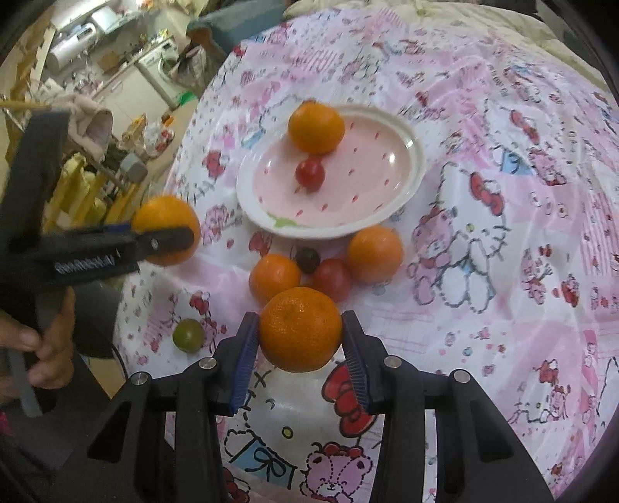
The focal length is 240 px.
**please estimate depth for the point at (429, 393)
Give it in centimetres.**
about 6.2 centimetres

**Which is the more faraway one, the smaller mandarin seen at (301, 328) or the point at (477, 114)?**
the point at (477, 114)

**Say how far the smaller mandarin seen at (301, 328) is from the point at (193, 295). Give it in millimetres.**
about 161 millimetres

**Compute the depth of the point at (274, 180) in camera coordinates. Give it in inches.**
about 10.3 inches

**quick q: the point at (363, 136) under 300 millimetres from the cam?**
yep

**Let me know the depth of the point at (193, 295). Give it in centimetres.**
about 22.0 centimetres

